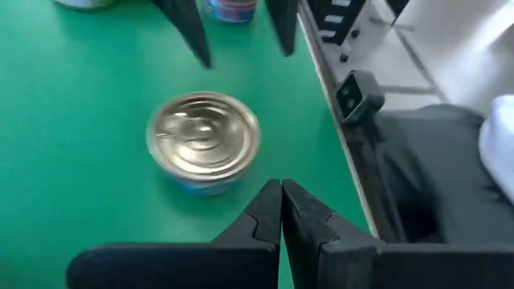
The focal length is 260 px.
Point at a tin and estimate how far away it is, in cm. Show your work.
Pixel: (204, 140)
Opposite edges: (169, 102), (242, 174)
Span in the image = √((242 - 169)² + (174 - 102)²) = 103 px
Real span ≈ 8.2 cm
Depth = focal length · real span / span in the image = 260 · 8.2 / 103 = 20.7 cm
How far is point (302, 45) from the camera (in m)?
0.368
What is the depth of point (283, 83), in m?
0.318
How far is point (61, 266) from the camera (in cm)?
17.4
